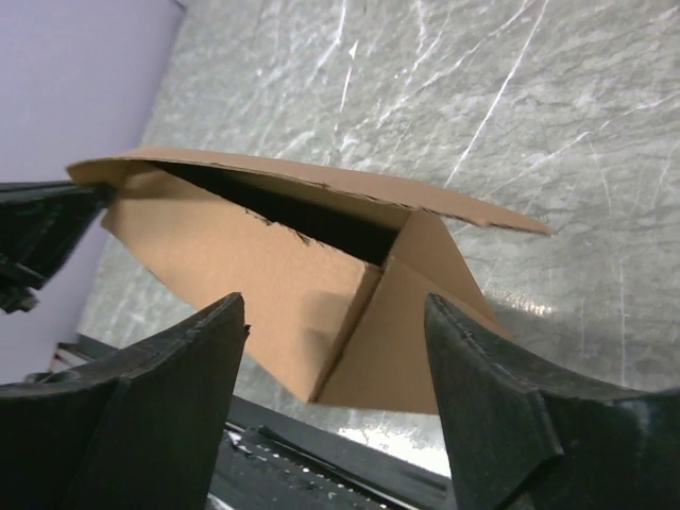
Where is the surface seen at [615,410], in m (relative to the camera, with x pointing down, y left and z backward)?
(0.016, -0.028, -0.043)

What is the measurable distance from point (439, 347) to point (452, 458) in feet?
0.096

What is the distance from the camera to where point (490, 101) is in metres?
0.367

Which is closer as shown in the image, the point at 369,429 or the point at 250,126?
the point at 369,429

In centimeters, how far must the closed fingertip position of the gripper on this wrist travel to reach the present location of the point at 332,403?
4.3

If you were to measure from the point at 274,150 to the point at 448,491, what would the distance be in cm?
41.7

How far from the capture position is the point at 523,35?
0.367m

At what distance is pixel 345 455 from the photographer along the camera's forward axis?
349mm

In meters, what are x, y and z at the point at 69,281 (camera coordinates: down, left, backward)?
(0.050, 0.496, -0.736)

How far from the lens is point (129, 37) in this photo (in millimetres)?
815

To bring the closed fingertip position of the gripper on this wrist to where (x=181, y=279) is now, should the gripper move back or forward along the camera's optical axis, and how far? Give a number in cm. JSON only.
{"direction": "forward", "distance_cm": 8.3}

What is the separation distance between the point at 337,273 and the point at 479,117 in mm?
269

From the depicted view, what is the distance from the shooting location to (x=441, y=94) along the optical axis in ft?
1.316

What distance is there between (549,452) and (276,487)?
38.3cm

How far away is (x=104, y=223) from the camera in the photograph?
32.0 centimetres

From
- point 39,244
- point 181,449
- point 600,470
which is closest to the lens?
point 600,470

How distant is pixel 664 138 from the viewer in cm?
27.8

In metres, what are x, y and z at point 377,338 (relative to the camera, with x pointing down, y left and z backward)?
(0.035, -0.012, -0.171)

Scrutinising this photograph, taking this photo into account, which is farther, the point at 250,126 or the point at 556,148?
the point at 250,126

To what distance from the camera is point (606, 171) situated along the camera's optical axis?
0.964 ft

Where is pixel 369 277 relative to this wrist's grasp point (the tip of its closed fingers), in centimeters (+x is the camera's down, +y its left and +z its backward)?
(-0.9, -1.3, -1.1)

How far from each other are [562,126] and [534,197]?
0.197 ft

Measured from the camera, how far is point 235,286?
201 millimetres

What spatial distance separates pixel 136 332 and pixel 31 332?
244mm

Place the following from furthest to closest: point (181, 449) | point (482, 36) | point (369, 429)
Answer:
point (482, 36), point (369, 429), point (181, 449)

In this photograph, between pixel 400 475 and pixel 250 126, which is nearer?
pixel 400 475

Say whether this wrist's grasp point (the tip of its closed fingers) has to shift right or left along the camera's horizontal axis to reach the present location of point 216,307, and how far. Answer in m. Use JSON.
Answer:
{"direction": "left", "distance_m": 0.035}
